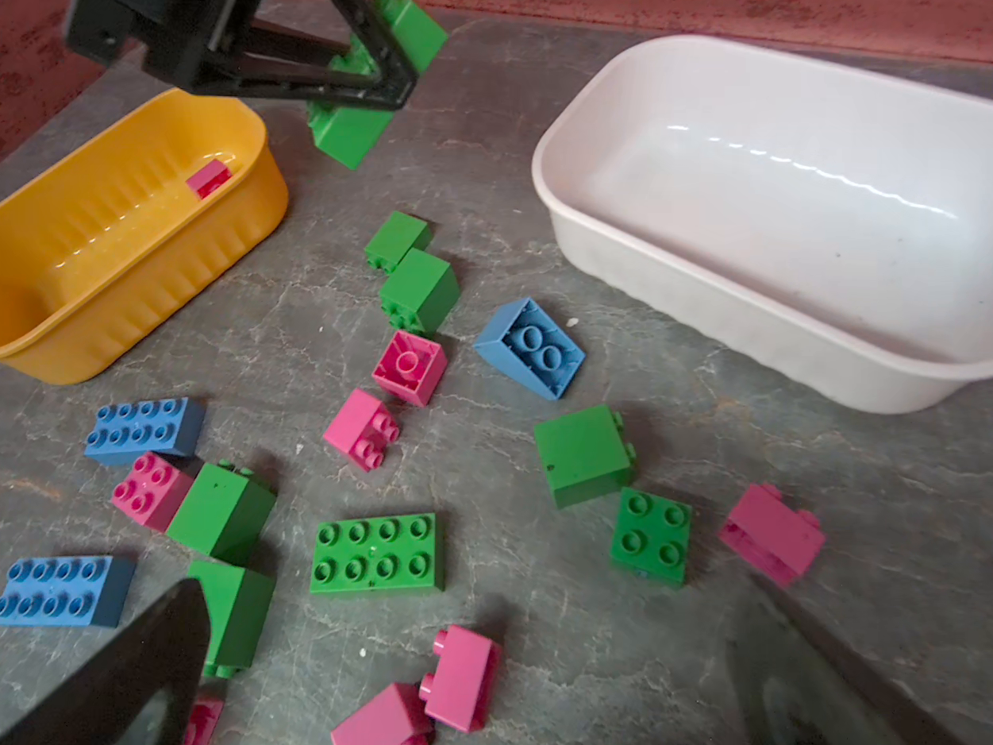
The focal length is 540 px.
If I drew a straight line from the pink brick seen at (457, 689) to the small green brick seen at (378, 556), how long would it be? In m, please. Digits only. 0.068
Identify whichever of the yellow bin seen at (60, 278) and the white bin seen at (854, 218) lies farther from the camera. yellow bin
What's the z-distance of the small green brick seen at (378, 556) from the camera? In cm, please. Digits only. 26.3
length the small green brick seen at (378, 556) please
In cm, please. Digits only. 6.5
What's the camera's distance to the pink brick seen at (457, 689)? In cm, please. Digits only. 21.6
